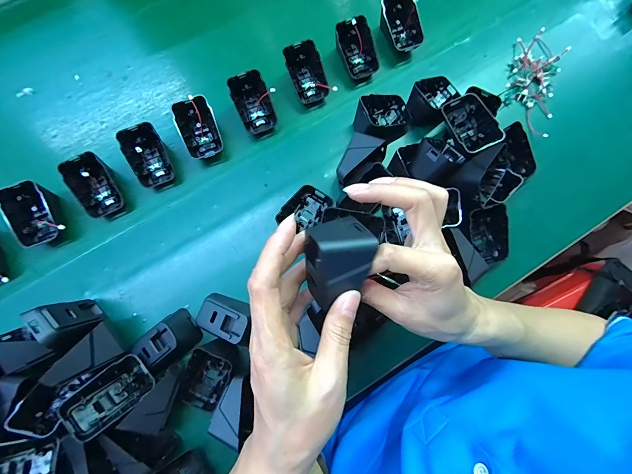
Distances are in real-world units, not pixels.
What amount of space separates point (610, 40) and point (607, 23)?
3.2cm

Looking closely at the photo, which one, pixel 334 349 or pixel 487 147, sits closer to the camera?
pixel 334 349

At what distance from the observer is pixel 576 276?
642 millimetres

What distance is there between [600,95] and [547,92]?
0.093 meters

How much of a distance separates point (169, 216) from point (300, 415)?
28.2 centimetres

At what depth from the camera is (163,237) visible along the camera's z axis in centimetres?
35.0

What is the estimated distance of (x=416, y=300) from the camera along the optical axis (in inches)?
8.63

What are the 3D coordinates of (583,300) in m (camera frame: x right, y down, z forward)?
(0.563, 0.133, 0.621)

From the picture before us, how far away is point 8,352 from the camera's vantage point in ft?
0.939

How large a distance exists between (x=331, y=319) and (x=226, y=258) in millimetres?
190

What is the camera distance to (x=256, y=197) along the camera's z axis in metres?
0.360

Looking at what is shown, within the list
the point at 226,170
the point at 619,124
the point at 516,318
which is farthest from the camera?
the point at 619,124

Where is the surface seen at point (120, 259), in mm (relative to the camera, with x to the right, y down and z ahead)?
(-230, 26, 347)

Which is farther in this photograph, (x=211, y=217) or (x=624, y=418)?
(x=211, y=217)

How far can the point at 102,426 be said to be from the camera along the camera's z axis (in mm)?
272

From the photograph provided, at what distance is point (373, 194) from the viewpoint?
0.669ft

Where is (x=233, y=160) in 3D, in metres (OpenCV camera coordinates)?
(-0.107, -0.098, 0.380)

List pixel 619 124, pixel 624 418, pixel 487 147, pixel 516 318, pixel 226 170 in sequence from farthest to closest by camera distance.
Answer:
1. pixel 619 124
2. pixel 226 170
3. pixel 487 147
4. pixel 516 318
5. pixel 624 418

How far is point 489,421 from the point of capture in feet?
0.700

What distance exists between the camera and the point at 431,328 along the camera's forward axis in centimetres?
22.4

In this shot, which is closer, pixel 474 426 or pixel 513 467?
pixel 513 467

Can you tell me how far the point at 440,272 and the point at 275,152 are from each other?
0.863ft

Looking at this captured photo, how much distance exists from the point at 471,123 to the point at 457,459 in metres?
0.340
